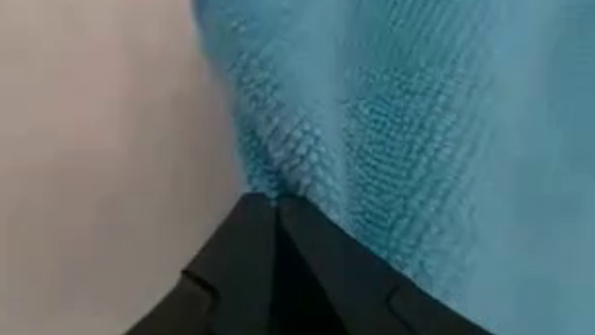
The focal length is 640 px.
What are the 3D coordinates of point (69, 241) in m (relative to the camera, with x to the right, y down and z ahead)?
(-0.056, 0.019, 0.153)

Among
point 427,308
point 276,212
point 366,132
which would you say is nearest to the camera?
point 427,308

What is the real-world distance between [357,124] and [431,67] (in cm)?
2.1

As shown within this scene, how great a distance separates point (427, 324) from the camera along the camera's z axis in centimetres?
6.7

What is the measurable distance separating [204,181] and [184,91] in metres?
0.023

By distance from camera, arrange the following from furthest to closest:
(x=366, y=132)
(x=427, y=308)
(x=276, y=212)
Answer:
(x=366, y=132), (x=276, y=212), (x=427, y=308)

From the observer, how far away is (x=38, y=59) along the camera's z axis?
0.491 feet

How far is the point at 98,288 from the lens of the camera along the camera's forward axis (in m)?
0.154

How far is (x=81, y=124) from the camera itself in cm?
15.2

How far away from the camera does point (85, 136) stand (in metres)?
0.152

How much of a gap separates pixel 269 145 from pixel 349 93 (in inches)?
1.00

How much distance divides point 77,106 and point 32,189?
0.023 meters

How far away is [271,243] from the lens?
0.281 feet

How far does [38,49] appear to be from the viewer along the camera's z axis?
0.149m

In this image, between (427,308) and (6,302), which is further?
(6,302)

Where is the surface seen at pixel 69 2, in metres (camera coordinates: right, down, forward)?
(-0.057, -0.041, 0.150)

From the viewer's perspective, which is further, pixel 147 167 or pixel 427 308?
pixel 147 167

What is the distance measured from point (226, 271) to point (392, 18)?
0.083 m

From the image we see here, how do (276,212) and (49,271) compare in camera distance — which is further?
(49,271)

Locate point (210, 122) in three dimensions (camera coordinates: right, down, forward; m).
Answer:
(-0.022, -0.011, 0.157)

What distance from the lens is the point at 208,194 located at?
0.516 feet

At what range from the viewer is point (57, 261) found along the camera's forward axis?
15.2cm
